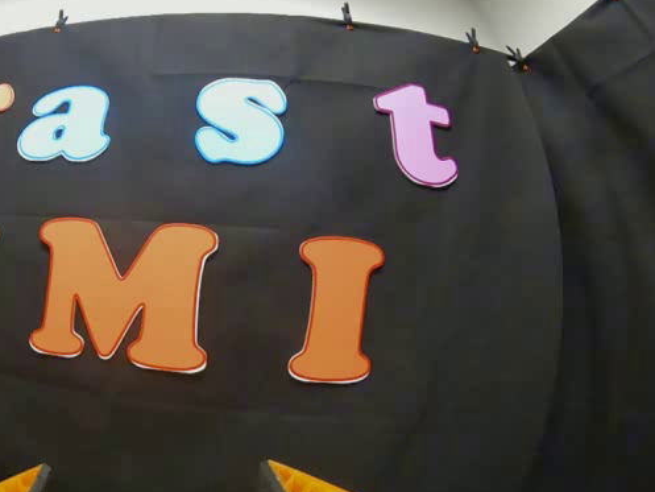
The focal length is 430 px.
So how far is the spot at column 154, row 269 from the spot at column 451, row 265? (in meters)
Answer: 0.565 meters
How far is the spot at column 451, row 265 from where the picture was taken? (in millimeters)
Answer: 835 millimeters
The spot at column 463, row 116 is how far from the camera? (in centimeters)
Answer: 93.4 centimeters
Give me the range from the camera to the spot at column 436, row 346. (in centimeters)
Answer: 79.3 centimeters
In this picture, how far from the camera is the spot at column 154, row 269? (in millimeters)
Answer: 716 millimeters
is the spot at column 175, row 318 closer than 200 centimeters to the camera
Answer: Yes
